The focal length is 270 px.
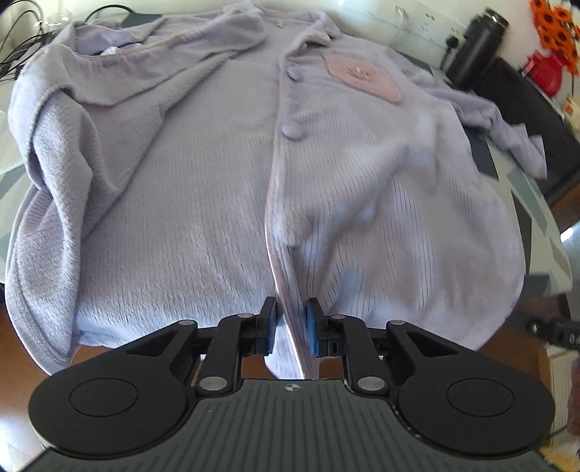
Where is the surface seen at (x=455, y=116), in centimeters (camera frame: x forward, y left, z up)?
(31.8, -24.5, 18.8)

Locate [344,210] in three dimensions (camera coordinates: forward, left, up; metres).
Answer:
(0.183, -0.036, 0.021)

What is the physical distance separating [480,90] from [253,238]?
71.6 cm

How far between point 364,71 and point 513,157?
0.34 m

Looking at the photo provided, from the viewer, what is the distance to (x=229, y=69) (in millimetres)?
274

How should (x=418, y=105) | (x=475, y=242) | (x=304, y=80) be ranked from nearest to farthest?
(x=475, y=242) < (x=304, y=80) < (x=418, y=105)

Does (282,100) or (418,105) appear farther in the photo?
(418,105)

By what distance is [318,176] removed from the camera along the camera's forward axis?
0.20 metres

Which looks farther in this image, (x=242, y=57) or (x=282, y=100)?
(x=242, y=57)

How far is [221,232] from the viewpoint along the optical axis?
179mm

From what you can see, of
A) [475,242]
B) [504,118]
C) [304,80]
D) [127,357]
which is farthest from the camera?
[504,118]

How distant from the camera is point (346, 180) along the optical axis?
0.20 metres

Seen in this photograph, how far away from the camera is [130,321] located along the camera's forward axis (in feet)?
0.46

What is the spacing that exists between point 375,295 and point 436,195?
0.13 m

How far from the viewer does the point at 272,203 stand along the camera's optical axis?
0.600ft

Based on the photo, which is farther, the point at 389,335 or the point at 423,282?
the point at 423,282

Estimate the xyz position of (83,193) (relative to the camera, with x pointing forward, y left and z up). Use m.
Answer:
(0.127, 0.128, 0.029)

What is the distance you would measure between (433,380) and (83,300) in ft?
0.61

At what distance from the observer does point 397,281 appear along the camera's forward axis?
172 mm

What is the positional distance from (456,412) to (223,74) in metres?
0.34

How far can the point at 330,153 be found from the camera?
22.3 cm

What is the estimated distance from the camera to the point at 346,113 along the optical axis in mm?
268

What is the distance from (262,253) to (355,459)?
5.80 inches
